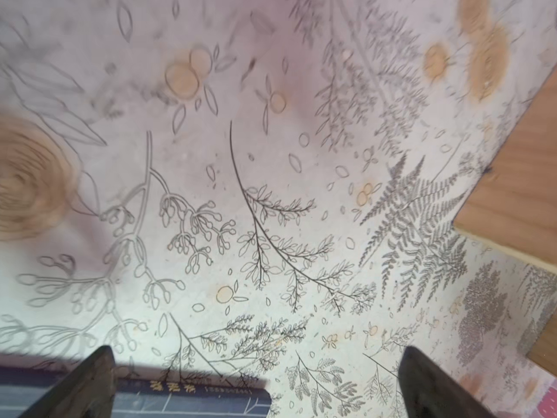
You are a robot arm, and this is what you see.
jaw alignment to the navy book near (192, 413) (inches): left 1.3, then down 2.7
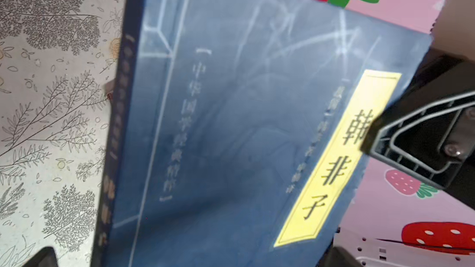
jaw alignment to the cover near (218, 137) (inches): right 0.3, then up 1.3
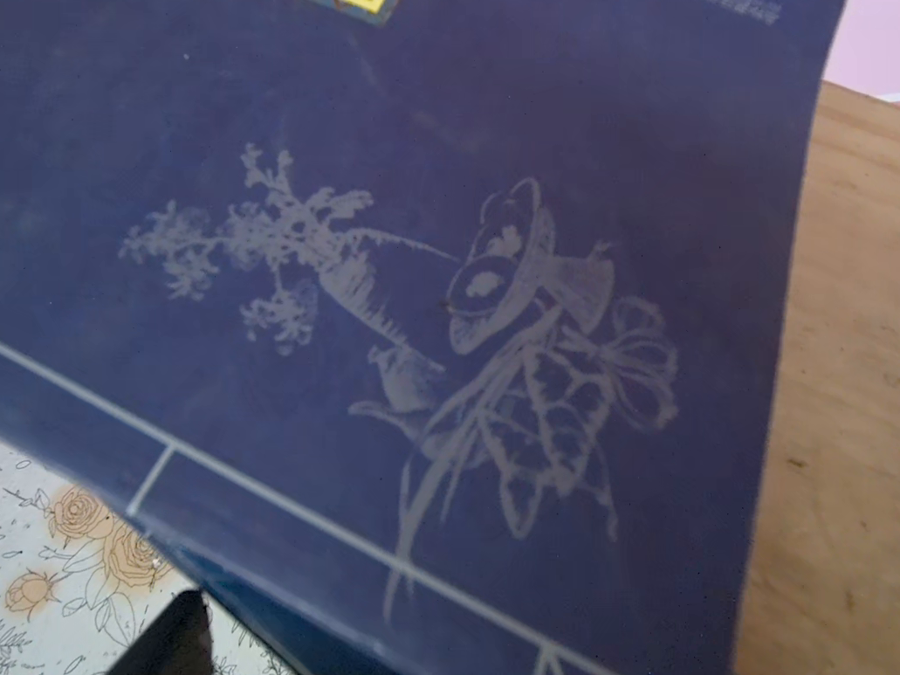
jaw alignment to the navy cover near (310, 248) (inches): left 0.7, then up 2.1
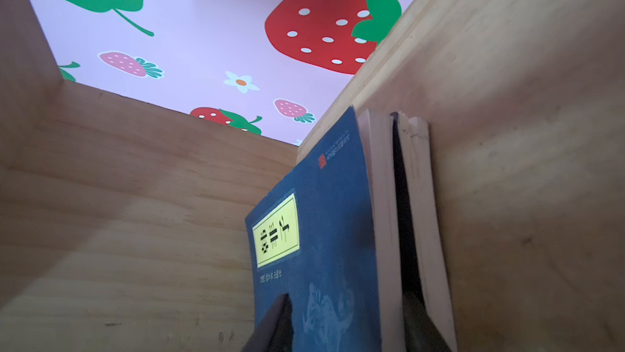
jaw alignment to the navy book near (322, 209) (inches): left 0.4, then up 0.4
